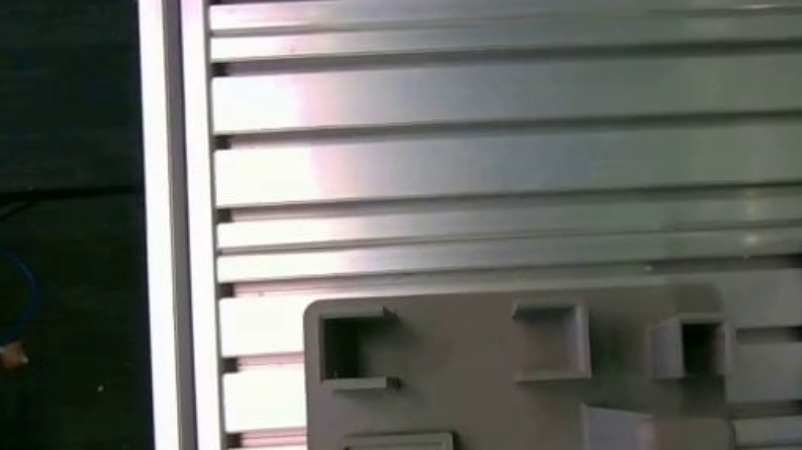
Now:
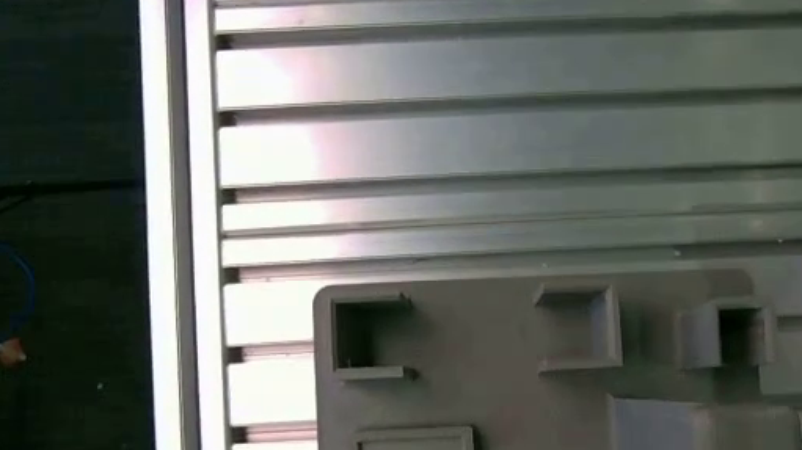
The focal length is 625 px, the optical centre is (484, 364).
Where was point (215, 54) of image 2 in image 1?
[211, 81]
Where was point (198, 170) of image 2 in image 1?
[195, 191]
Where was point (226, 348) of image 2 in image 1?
[222, 359]
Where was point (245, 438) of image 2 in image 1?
[240, 443]
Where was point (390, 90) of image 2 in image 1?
[376, 114]
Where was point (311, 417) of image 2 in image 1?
[302, 424]
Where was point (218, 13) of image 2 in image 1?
[214, 42]
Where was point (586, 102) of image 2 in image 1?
[562, 126]
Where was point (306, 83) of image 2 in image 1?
[299, 109]
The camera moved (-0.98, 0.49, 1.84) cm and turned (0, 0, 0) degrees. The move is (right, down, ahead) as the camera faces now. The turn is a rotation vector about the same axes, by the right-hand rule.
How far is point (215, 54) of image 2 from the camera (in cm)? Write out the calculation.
Same point in image 1: (211, 81)
Lens distortion: small
Corrected for the turn = (211, 81) rotated by (0, 0, 0) degrees = (211, 81)
Parallax in y = 81 - 54 = 27 px
Pixels from centre = 81 - 364 = -283 px
Depth = (focal length · move down - pixels from centre · move ahead) / parallax = (625 · 0.49 - (-283) · 1.84) / 27 = (306.25 - (-520.72)) / 27 = 826.97 / 27 = 30.6 cm
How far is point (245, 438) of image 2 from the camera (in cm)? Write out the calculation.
Same point in image 1: (240, 443)
Lens distortion: small
Corrected for the turn = (240, 443) rotated by (0, 0, 0) degrees = (240, 443)
Parallax in x = 240 - 245 = -5 px, too small to triangulate
Depth by eye ≈ 30.7 cm
